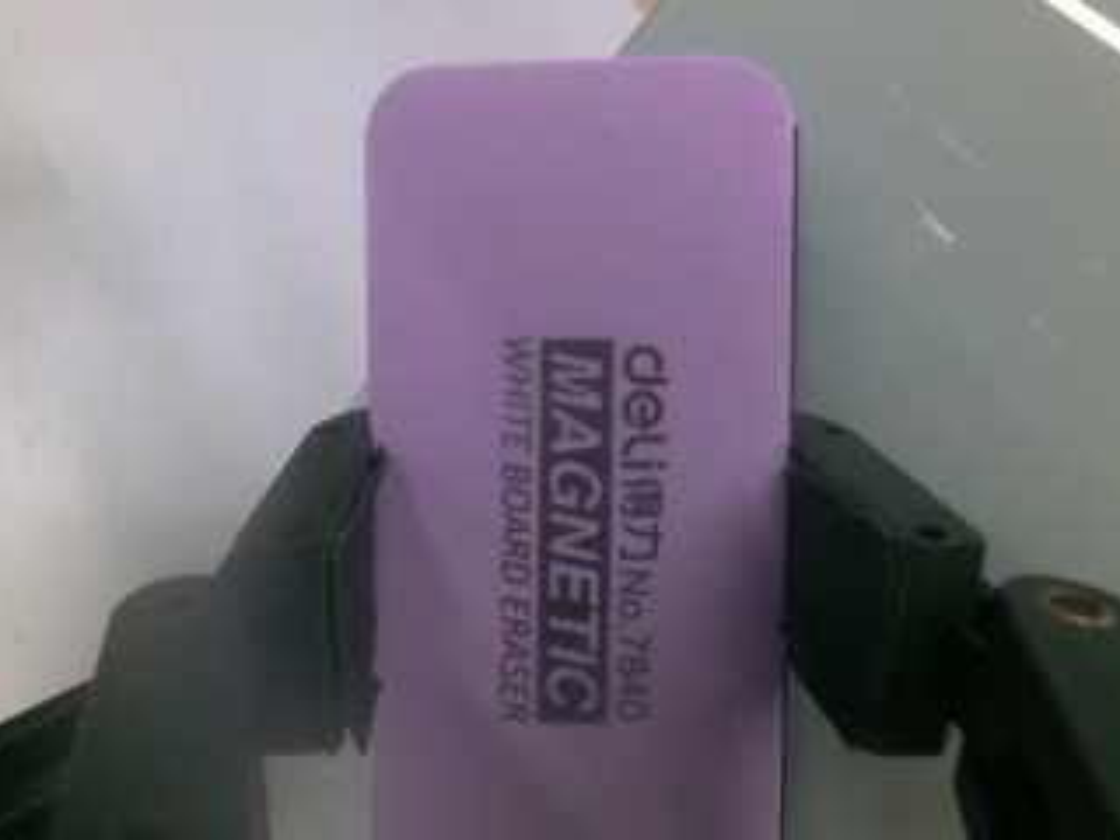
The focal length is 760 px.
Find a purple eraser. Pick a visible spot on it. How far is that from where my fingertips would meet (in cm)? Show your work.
Where the fingertips would meet: at (562, 463), depth ≈ 11.2 cm
Purple eraser: at (582, 183), depth ≈ 8.1 cm
Ahead = object depth − fingertip depth = 8.1 − 11.2 = -3.1 cm
Right of the fingertips ≈ 0.0 cm
Down from the fingertips ≈ -3.2 cm
Straight-line distance = √(ahead² + right² + down²) = √((-3.1)² + 0.0² + (-3.2)²) = 4.5 cm
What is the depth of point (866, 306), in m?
0.094
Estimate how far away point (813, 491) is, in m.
0.076
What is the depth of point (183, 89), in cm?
29.1
